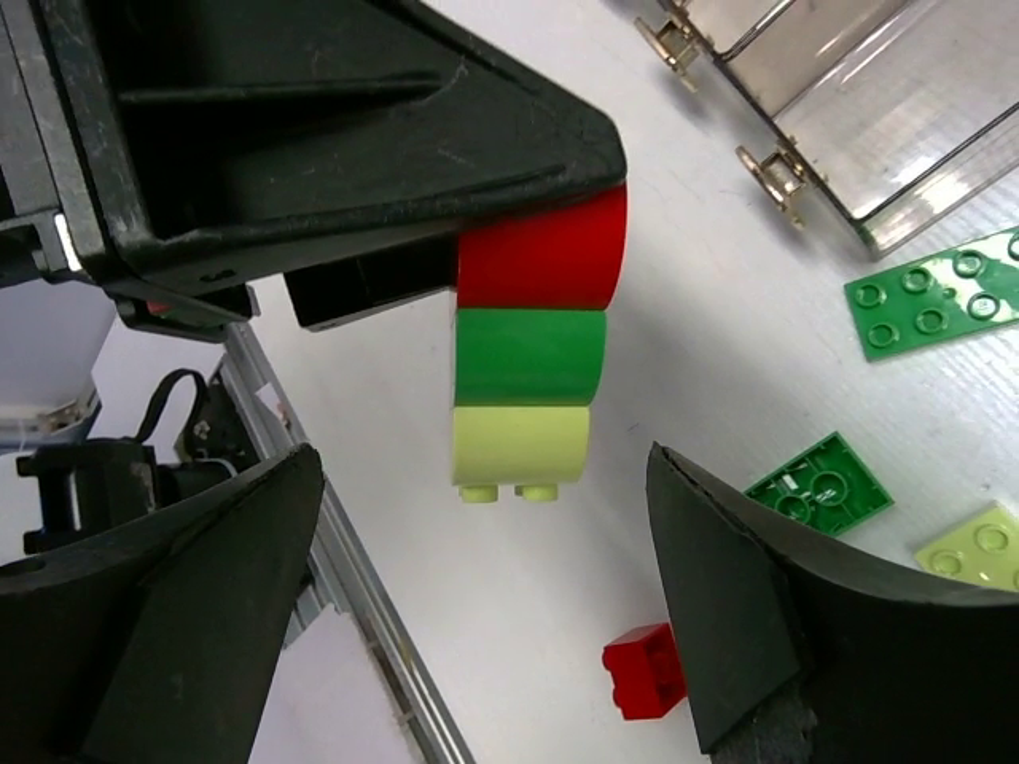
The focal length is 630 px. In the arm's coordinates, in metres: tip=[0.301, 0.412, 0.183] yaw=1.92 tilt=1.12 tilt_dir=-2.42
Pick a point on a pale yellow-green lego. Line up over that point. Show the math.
Pale yellow-green lego: at (526, 446)
Spot straight below the gripper: (483, 460)
Gap right in the image: about 0.013 m
Gap up in the image: about 0.003 m
Image right, in the arm's axes = (cos(yaw), sin(yaw)) = (cos(1.92), sin(1.92)) = (-0.342, 0.940)
Image up, in the arm's axes = (-sin(yaw), cos(yaw)) = (-0.940, -0.342)
Move = gap right * image right + gap up * image up = 0.013 * (-0.342, 0.940) + 0.003 * (-0.940, -0.342) = (-0.007, 0.011) m
New position = tip + move = (0.301, 0.412) + (-0.007, 0.011) = (0.294, 0.423) m
Distance to move = sqrt((-0.007)^2 + 0.011^2) = 0.013 m
Already lined up (within 0.02 m)? 0.013 < 0.02, so yes
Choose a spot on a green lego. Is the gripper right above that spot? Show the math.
Green lego: at (825, 489)
Spot straight below the gripper: (483, 460)
Gap right in the image: about 0.048 m
Gap up in the image: about -0.010 m
Image right, in the arm's axes = (cos(yaw), sin(yaw)) = (cos(1.92), sin(1.92)) = (-0.342, 0.940)
Image up, in the arm's axes = (-sin(yaw), cos(yaw)) = (-0.940, -0.342)
Move = gap right * image right + gap up * image up = 0.048 * (-0.342, 0.940) + (-0.010) * (-0.940, -0.342) = (-0.007, 0.049) m
New position = tip + move = (0.301, 0.412) + (-0.007, 0.049) = (0.294, 0.461) m
Distance to move = sqrt((-0.007)^2 + 0.049^2) = 0.049 m
Lined up (within 0.02 m)? 0.049 >= 0.02, so no
